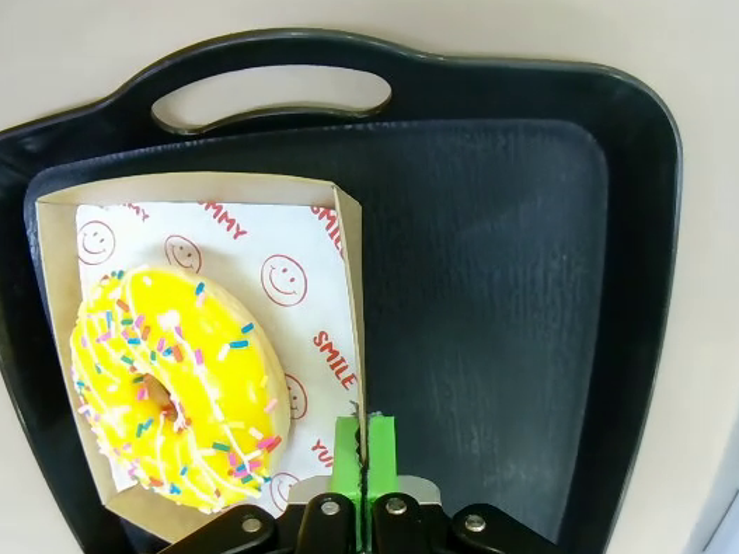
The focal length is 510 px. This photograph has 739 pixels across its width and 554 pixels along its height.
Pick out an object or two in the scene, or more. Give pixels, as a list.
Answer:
- donut (178, 384)

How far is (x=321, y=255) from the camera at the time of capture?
157 mm

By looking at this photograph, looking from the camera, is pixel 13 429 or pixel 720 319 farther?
pixel 13 429

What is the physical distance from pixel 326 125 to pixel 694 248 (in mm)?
163

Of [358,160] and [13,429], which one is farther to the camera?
[13,429]

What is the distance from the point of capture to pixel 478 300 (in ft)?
0.649

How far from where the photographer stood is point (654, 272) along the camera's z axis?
170 mm

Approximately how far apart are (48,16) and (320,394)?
0.195 meters

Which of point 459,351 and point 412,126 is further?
point 459,351

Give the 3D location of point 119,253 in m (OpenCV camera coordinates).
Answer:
(-0.093, -0.010, 0.174)

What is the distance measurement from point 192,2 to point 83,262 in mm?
111

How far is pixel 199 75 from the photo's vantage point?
0.487 feet

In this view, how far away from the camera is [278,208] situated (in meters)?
0.157

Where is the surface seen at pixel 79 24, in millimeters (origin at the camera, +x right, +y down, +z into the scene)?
(-119, -107, 170)

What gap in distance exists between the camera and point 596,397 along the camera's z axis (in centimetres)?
20.7

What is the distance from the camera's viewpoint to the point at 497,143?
179mm

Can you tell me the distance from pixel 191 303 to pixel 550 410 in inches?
6.23

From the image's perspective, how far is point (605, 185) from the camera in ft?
0.595
